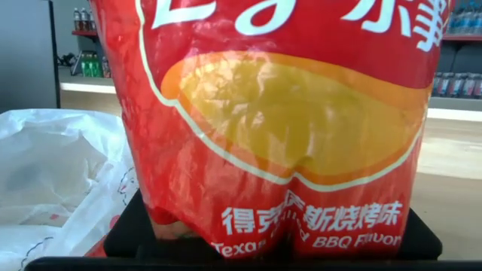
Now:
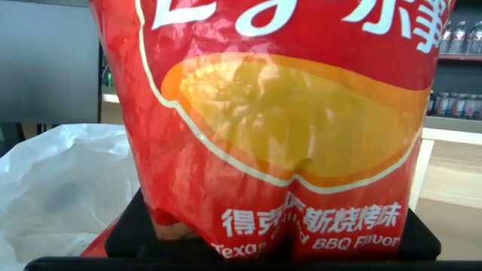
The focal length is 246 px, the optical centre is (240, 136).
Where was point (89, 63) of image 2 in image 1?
[47, 55]
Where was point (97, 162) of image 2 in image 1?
[52, 144]
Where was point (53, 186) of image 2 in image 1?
[12, 167]
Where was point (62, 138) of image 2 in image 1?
[12, 122]
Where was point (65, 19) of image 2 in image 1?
[18, 13]
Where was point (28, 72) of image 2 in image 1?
out of view
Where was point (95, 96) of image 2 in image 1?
[55, 86]
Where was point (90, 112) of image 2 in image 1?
[52, 101]
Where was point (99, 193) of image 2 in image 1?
[58, 172]
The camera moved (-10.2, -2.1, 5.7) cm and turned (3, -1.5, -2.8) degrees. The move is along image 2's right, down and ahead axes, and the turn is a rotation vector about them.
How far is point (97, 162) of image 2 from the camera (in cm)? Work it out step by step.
Match in image 1: (52, 144)
Lens distortion: small
With the camera's turn undone = (52, 144) rotated by (-3, 1.5, 2.8) degrees = (61, 148)
Parallax in x = 61 - 97 = -36 px
Pixels from centre = 61 - 240 = -179 px
Depth = (focal length * move right - pixels from centre * move ahead) / parallax = (246 * (-10.2) - (-179) * 5.7) / (-36) = (-2509.2 - (-1020.3)) / (-36) = -1488.9 / (-36) = 41.4 cm
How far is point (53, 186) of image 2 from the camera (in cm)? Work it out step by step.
Match in image 1: (12, 167)
Lens distortion: small
With the camera's turn undone = (12, 167) rotated by (-3, 1.5, 2.8) degrees = (21, 168)
Parallax in x = 21 - 53 = -32 px
Pixels from centre = 21 - 240 = -219 px
Depth = (focal length * move right - pixels from centre * move ahead) / parallax = (246 * (-10.2) - (-219) * 5.7) / (-32) = (-2509.2 - (-1248.3)) / (-32) = -1260.9 / (-32) = 39.4 cm
